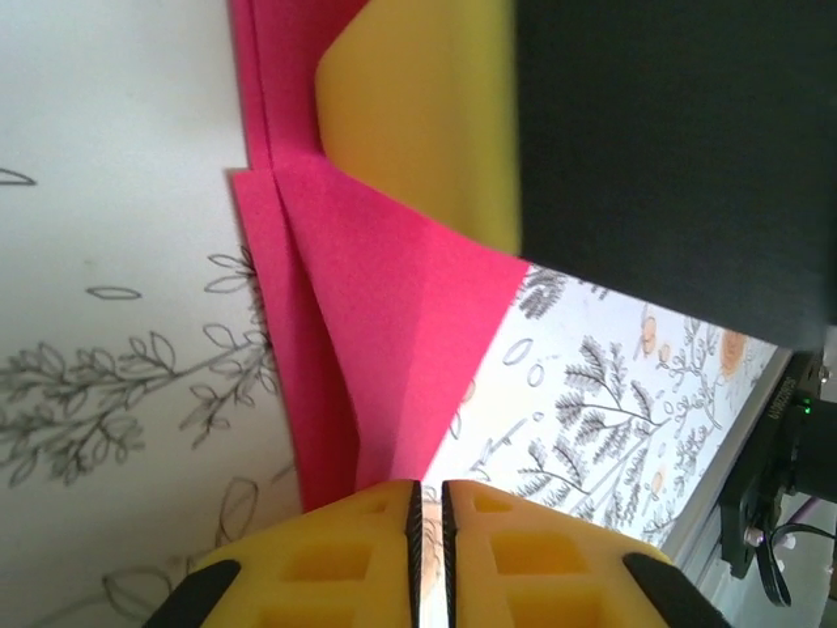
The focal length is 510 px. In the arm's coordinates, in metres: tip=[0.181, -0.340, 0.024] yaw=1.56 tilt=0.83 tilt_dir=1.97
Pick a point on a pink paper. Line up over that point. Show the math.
Pink paper: pixel (385, 304)
Where the gripper would land: (395, 483)
Offset right in the image ≈ -0.003 m
Offset up in the image ≈ 0.036 m
Image right, in the arm's axes = (cos(yaw), sin(yaw)) = (cos(1.56), sin(1.56)) = (0.011, 1.000)
Image up, in the arm's axes = (-sin(yaw), cos(yaw)) = (-1.000, 0.011)
Move = offset right × image right + offset up × image up = -0.003 × (0.011, 1.000) + 0.036 × (-1.000, 0.011) = (-0.036, -0.003) m
New position = tip + move = (0.181, -0.340) + (-0.036, -0.003) = (0.145, -0.343) m
Length of the move = √((-0.036)² + (-0.003)²) = 0.036 m
Lined up to begin with (within 0.02 m)? 0.036 ≥ 0.02, so no
